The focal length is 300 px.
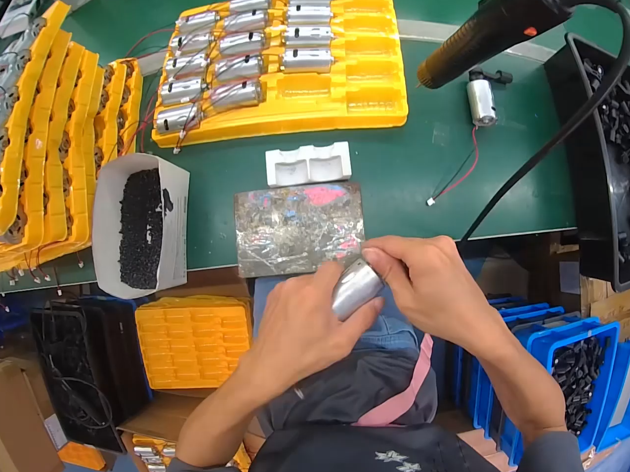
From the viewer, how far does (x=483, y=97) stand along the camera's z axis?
12.58 inches

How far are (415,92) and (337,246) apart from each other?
22.7cm

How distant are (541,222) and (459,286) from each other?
27.0 centimetres

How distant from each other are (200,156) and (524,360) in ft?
1.394

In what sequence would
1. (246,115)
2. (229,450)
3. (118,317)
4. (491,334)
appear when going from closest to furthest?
(491,334) < (229,450) < (246,115) < (118,317)

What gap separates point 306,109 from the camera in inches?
13.34

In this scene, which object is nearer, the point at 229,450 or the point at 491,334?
the point at 491,334

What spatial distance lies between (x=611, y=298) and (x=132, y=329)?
146.4cm

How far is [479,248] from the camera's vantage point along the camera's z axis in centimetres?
113.9

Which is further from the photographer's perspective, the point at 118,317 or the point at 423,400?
the point at 118,317

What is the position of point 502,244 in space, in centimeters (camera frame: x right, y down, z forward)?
(74.9, 2.9, 105.4)

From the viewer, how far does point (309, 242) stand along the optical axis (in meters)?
0.342

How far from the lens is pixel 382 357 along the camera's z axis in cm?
43.1

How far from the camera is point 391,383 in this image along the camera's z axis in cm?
41.1

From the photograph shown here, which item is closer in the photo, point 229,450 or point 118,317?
point 229,450

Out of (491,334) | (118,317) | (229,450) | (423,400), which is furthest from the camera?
(118,317)

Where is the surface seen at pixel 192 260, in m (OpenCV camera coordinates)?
(-0.155, 0.028, 0.356)

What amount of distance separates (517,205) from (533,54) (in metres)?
0.279

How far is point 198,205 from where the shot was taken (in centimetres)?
35.9

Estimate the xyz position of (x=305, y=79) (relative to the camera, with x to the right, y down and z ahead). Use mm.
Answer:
(-19, -196, 346)

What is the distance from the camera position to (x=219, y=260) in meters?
0.356

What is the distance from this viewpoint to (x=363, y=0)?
1.118ft

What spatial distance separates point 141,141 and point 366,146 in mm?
299
